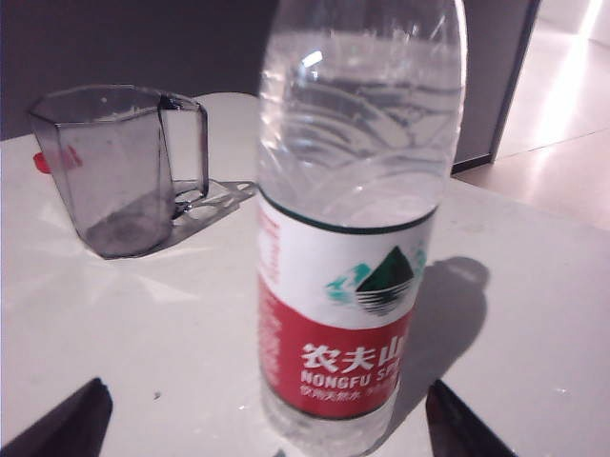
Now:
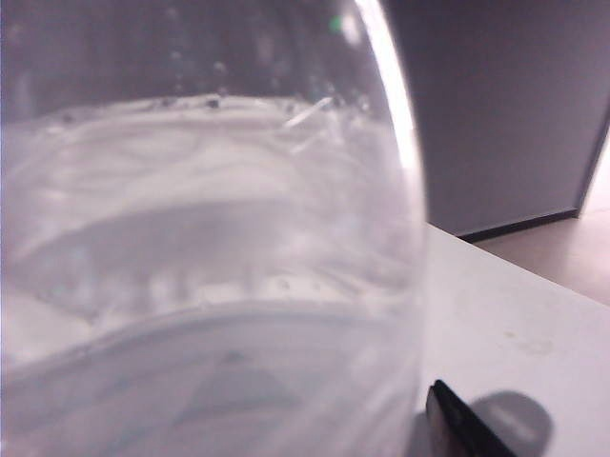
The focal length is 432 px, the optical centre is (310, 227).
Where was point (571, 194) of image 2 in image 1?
[486, 144]
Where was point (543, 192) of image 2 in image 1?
[462, 140]
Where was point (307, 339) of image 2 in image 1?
hidden
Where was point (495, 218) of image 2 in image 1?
hidden
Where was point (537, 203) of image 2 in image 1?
[457, 150]
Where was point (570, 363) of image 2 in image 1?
[496, 236]
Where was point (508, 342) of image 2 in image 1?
[453, 226]
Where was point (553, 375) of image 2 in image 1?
[485, 244]
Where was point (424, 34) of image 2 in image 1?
out of view
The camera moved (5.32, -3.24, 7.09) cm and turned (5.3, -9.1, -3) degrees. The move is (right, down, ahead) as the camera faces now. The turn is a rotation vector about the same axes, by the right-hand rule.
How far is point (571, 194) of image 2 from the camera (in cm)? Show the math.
Same point in image 1: (486, 144)
Lens distortion: small
With the camera's turn undone = (486, 144) rotated by (-5.3, 9.1, 3) degrees = (573, 192)
Parallax in x = 573 − 571 = 2 px, too small to triangulate
Depth ≈ 241.2 cm
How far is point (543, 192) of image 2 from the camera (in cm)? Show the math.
Same point in image 1: (462, 140)
Lens distortion: small
With the camera's turn undone = (462, 140) rotated by (-5.3, 9.1, 3) degrees = (545, 187)
Parallax in y = 187 − 192 = -5 px, too small to triangulate
Depth ≈ 227.2 cm
